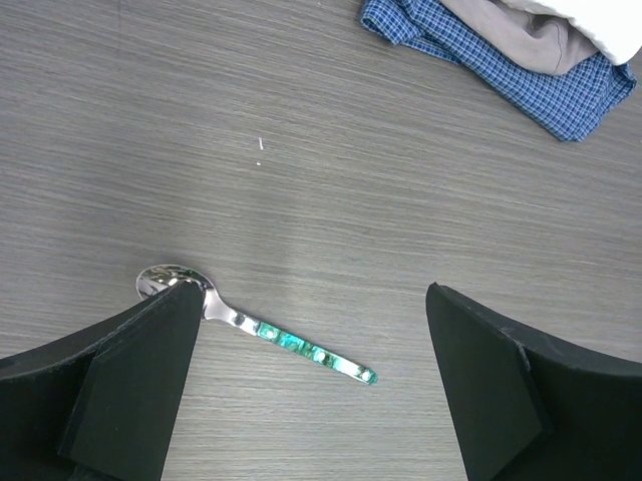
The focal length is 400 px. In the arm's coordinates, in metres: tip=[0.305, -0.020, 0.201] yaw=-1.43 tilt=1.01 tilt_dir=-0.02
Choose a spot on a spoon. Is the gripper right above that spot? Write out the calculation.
Spoon: pixel (156, 278)
Spot straight below the gripper: (258, 288)
Gap right in the picture ≈ -0.077 m
Gap up in the picture ≈ 0.008 m
Picture right, in the arm's axes = (cos(yaw), sin(yaw)) = (cos(-1.43), sin(-1.43)) = (0.140, -0.990)
Picture up, in the arm's axes = (-sin(yaw), cos(yaw)) = (0.990, 0.140)
Move = gap right · picture right + gap up · picture up = -0.077 · (0.140, -0.990) + 0.008 · (0.990, 0.140) = (-0.003, 0.077) m
Target = tip + move = (0.305, -0.020) + (-0.003, 0.077) = (0.302, 0.057) m
Length of the move = √((-0.003)² + 0.077²) = 0.077 m
Lined up (within 0.02 m)? 0.077 ≥ 0.02, so no
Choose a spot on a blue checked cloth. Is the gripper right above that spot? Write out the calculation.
Blue checked cloth: pixel (569, 104)
Spot straight below the gripper: (258, 288)
Gap right in the picture ≈ 0.309 m
Gap up in the picture ≈ 0.185 m
Picture right, in the arm's axes = (cos(yaw), sin(yaw)) = (cos(-1.43), sin(-1.43)) = (0.140, -0.990)
Picture up, in the arm's axes = (-sin(yaw), cos(yaw)) = (0.990, 0.140)
Move = gap right · picture right + gap up · picture up = 0.309 · (0.140, -0.990) + 0.185 · (0.990, 0.140) = (0.226, -0.280) m
Target = tip + move = (0.305, -0.020) + (0.226, -0.280) = (0.531, -0.300) m
Length of the move = √(0.226² + (-0.280)²) = 0.360 m
Lined up (within 0.02 m)? 0.360 ≥ 0.02, so no
